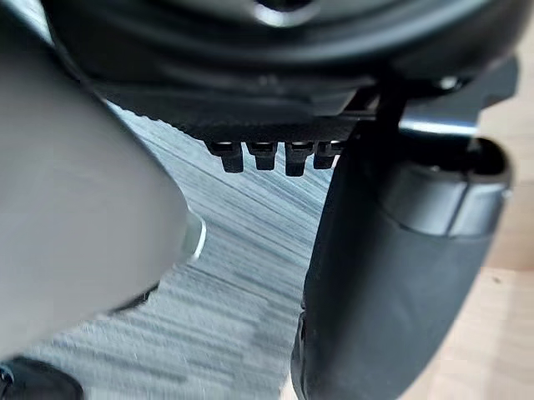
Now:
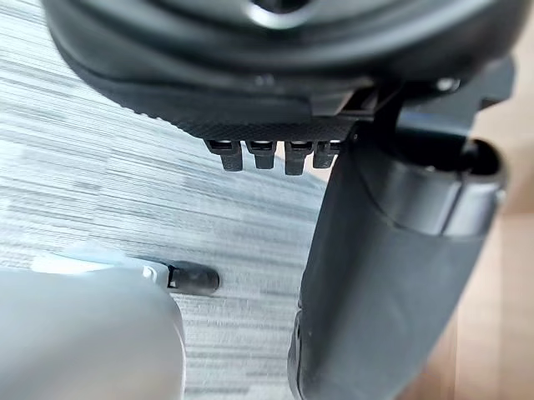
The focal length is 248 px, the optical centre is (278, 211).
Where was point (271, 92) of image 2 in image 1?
on the gripper
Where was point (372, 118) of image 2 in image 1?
on the gripper
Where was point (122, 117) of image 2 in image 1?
hidden
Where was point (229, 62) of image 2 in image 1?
on the gripper
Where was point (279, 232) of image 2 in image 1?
[273, 214]
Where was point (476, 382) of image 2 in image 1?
out of view
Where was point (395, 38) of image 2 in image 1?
on the gripper
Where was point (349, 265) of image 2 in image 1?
on the gripper
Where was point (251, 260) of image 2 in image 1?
[233, 235]
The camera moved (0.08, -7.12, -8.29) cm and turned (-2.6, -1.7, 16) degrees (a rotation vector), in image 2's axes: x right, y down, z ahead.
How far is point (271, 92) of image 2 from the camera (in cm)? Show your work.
Same point in image 1: it moves with the camera, so can't triangulate
Depth by eye ≈ 4.8 cm
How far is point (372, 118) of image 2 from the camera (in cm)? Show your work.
Same point in image 1: it moves with the camera, so can't triangulate
Depth by eye ≈ 5.4 cm
